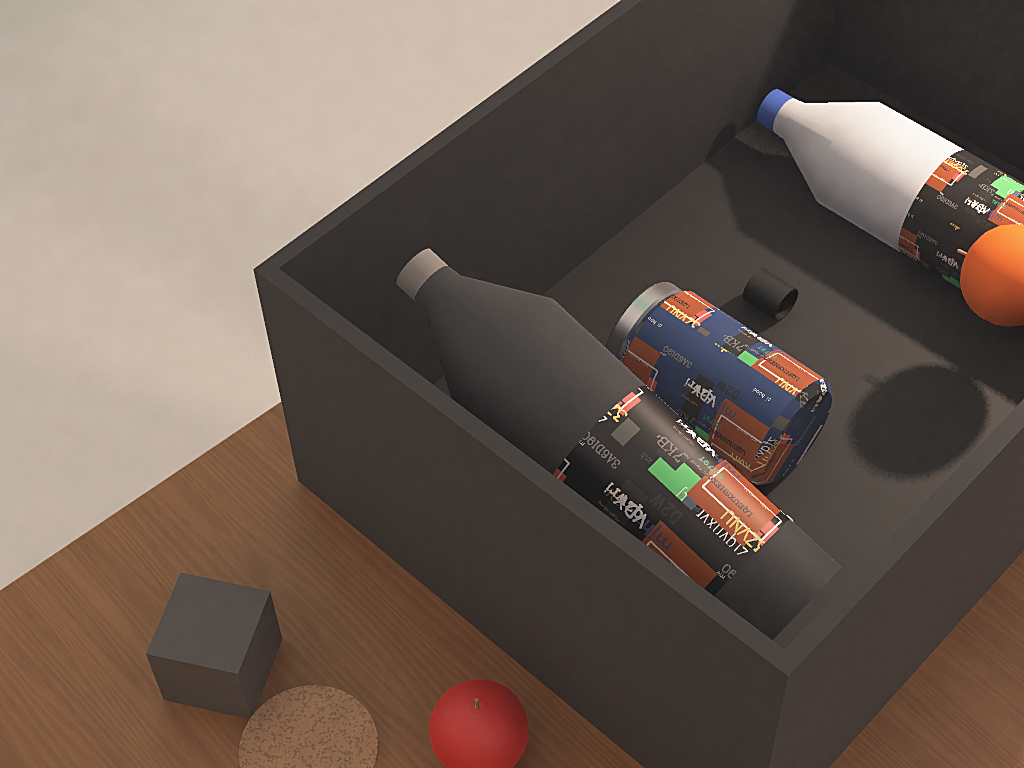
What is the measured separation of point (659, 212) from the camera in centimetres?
134.1

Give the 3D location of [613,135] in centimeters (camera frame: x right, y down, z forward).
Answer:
(7.3, -17.9, 123.9)

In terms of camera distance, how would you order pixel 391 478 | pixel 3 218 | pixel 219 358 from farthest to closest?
1. pixel 3 218
2. pixel 219 358
3. pixel 391 478

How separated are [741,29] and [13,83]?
1762 millimetres

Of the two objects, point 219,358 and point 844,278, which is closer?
point 844,278

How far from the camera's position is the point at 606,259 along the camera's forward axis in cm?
131.2

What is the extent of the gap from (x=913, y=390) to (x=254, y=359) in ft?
4.356

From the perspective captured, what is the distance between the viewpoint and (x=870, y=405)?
1.220 m

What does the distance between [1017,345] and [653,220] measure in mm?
289

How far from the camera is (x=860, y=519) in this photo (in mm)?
1161

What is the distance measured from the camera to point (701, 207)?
4.408 feet

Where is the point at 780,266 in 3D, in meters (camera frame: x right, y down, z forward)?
(0.204, -0.089, 1.303)

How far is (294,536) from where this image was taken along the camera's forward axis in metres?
1.167

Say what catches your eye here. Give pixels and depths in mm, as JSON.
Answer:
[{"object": "jar", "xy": [723, 380], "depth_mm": 1136}, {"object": "bottle", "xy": [895, 178], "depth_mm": 1250}]

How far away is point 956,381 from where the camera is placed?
4.040ft

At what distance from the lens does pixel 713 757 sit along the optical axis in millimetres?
971

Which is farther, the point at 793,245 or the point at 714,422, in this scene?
the point at 793,245

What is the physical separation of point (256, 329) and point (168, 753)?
139.4 centimetres
